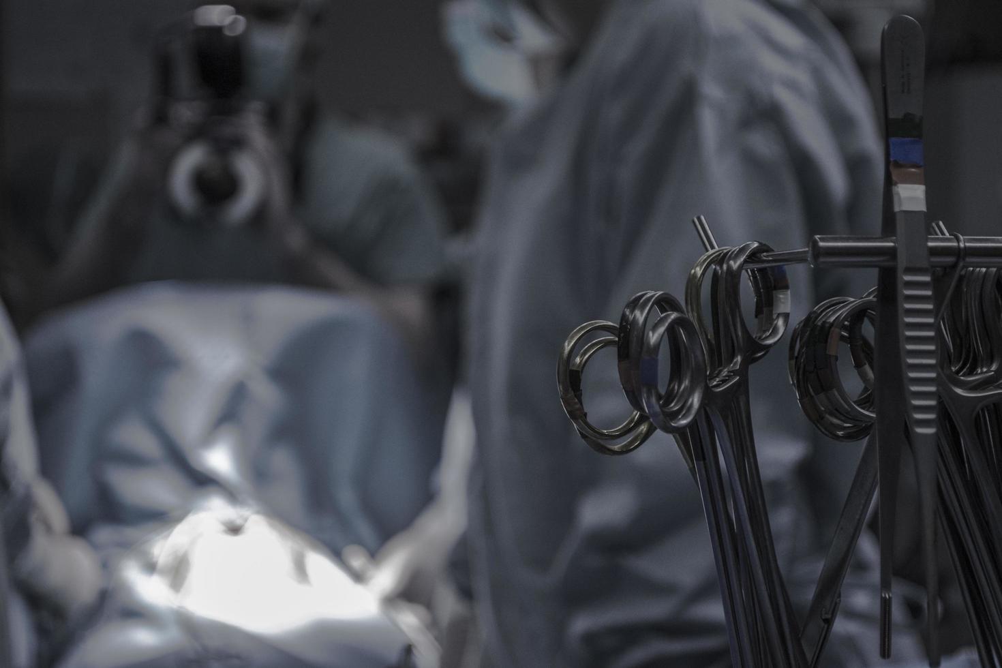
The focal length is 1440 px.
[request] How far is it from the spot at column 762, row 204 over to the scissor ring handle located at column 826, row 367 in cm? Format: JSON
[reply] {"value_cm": 13.2}
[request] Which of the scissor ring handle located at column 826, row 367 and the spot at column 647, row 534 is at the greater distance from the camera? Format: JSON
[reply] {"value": "spot at column 647, row 534"}
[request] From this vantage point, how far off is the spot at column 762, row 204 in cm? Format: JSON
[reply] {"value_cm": 42.2}
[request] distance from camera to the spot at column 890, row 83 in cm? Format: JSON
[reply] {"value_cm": 28.2}
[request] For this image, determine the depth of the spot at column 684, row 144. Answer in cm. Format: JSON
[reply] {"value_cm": 44.3}
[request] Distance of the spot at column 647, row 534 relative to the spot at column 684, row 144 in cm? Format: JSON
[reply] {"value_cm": 12.0}
